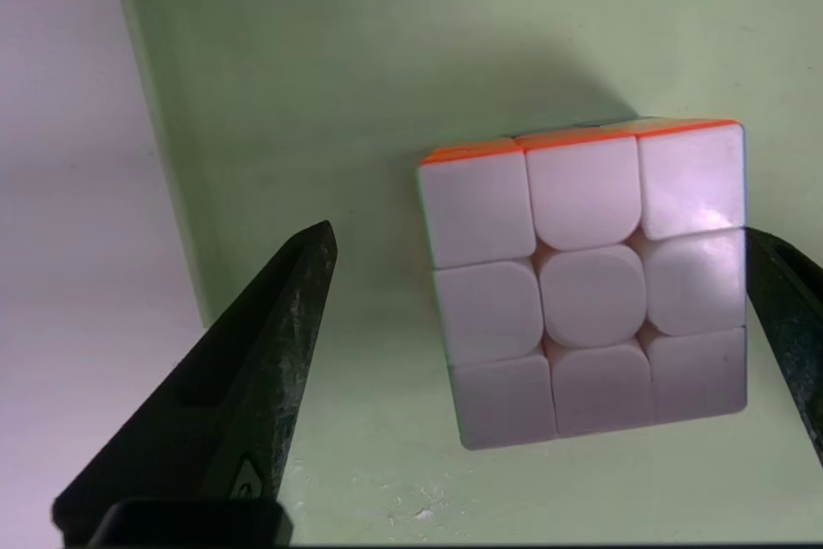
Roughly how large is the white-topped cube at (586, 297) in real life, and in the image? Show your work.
True size ~ 1.9 cm
Edge pixels: (542, 304), (645, 290)
Apparent size = sqrt((645 - 542)**2 + (304 - 290)**2) = 104 px
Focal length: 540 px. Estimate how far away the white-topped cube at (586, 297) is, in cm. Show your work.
Depth = focal length * true size / apparent size = 540 * 1.9 / 104 = 9.9 cm
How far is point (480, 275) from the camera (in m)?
0.09
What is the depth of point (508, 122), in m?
0.14
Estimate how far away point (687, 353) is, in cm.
9.9
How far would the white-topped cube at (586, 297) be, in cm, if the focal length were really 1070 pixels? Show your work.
Depth = focal length * true size / apparent size = 1070 * 1.9 / 104 = 19.5 cm
